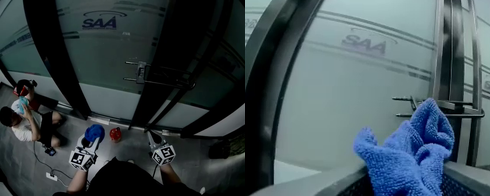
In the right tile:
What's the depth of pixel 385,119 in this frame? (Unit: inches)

20.4 inches

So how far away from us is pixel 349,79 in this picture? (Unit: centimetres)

53.7 centimetres

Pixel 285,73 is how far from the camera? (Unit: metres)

0.521 metres

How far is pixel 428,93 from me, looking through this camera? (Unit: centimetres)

54.1 centimetres

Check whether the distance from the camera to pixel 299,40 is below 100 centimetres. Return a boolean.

True

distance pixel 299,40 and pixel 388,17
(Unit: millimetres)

419 millimetres

